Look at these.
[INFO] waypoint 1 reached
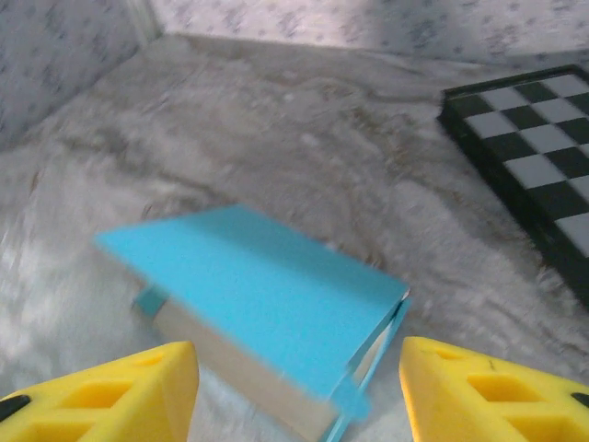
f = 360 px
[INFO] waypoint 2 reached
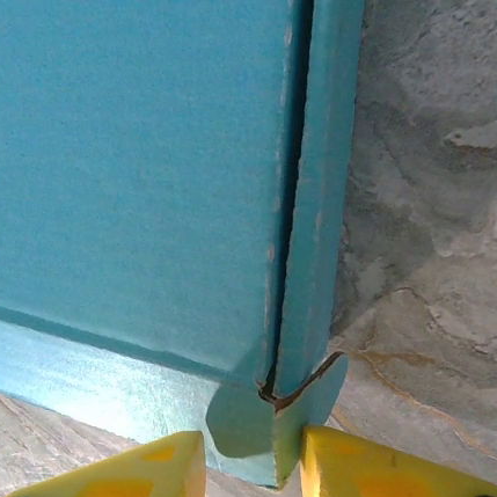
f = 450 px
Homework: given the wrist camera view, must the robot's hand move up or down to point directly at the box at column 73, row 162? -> up
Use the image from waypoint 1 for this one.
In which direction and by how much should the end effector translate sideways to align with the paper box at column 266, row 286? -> left by 0.8 inches
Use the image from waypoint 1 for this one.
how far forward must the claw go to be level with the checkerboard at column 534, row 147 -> 11.6 inches
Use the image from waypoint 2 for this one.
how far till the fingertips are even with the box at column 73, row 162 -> 0.8 inches
